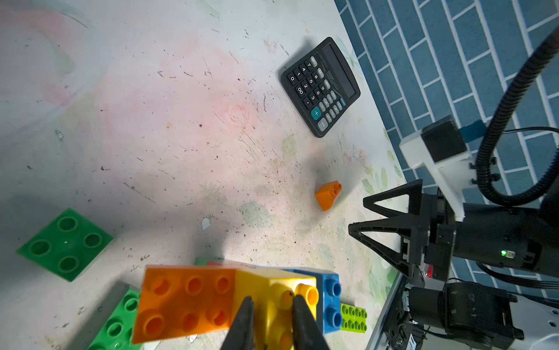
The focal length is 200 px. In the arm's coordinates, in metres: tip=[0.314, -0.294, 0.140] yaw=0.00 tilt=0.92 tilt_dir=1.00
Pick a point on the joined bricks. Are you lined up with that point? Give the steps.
Joined bricks: at (230, 288)
Where the gripper would land if lowered straight down: (273, 299)
Offset right in the picture ≈ -0.012 m
Offset up in the picture ≈ 0.002 m
Picture right, in the arm's axes = (cos(yaw), sin(yaw)) = (cos(0.00), sin(0.00)) = (1.000, 0.000)
Picture up, in the arm's axes = (-sin(yaw), cos(yaw)) = (0.000, 1.000)
Move = offset right · picture right + offset up · picture up = -0.012 · (1.000, 0.000) + 0.002 · (0.000, 1.000) = (-0.012, 0.002) m
Target = tip + move = (0.314, -0.294) + (-0.012, 0.002) = (0.302, -0.292) m
Length of the move = √((-0.012)² + 0.002²) = 0.012 m
Lined up (within 0.02 m)? 0.012 < 0.02, so yes
